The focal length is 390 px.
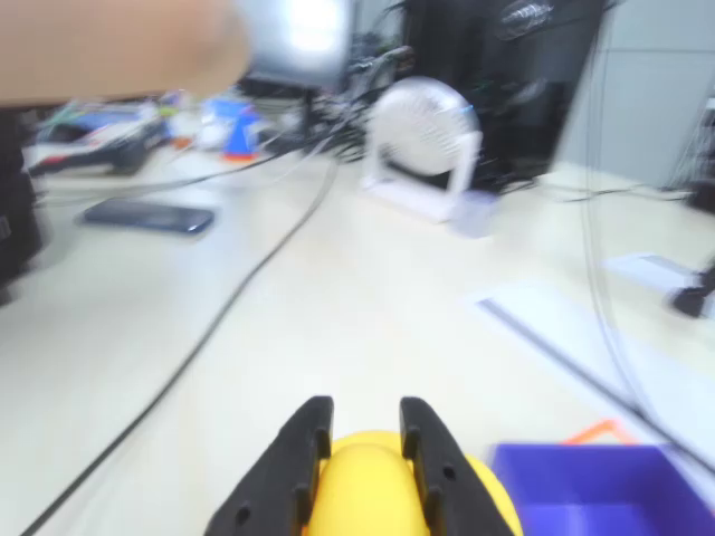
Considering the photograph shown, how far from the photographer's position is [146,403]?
0.29m

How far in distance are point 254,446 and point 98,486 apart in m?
0.10

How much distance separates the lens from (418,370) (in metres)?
0.35

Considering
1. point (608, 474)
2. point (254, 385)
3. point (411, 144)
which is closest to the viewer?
point (608, 474)

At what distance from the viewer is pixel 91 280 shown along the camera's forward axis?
16.86 inches

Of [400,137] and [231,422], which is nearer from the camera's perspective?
[231,422]

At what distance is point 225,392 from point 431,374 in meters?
0.18

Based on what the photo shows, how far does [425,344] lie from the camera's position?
1.262 ft

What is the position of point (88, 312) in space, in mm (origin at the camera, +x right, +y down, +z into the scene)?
(-231, 18, 379)

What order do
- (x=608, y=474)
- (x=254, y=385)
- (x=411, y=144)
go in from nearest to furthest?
(x=608, y=474), (x=254, y=385), (x=411, y=144)

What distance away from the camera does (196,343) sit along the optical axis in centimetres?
35.9

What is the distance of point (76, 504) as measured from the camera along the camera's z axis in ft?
0.74

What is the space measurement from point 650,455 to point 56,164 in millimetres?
887

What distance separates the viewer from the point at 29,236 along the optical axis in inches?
15.76

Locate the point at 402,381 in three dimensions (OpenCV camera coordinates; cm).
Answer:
(6.7, 7.7, 33.9)

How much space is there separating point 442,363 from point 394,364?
0.151 feet

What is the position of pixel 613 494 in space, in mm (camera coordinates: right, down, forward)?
(174, 122, 234)

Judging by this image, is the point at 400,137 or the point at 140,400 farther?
the point at 400,137

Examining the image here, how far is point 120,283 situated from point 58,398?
0.567ft

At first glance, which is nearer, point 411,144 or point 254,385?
point 254,385

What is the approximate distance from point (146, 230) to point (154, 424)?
1.200ft

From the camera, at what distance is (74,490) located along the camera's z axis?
0.753 ft

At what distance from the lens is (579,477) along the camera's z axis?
0.23 m
